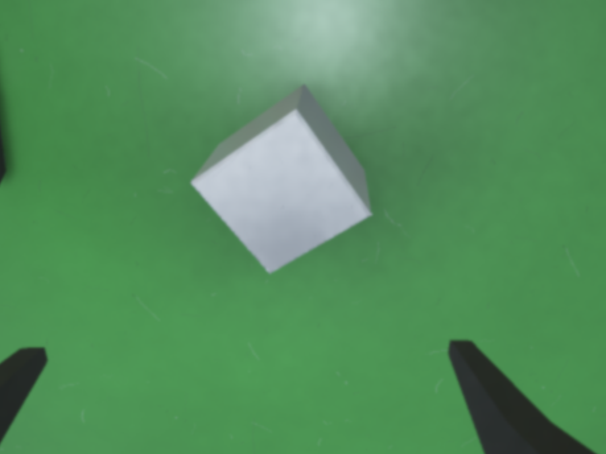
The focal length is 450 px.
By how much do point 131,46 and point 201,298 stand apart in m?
0.103

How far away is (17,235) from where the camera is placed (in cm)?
18.5

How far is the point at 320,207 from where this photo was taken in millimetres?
128

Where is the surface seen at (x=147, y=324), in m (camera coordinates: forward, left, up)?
(0.203, 0.069, -0.043)

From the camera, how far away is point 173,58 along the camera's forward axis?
0.147 m

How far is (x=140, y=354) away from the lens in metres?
0.212

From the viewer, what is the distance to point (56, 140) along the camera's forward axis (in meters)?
0.164

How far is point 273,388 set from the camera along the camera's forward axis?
21.7 centimetres

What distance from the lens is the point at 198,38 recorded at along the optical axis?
0.143 meters

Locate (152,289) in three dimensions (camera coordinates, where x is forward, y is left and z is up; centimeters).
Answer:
(19.3, 6.4, -2.6)

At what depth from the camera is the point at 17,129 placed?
0.163m
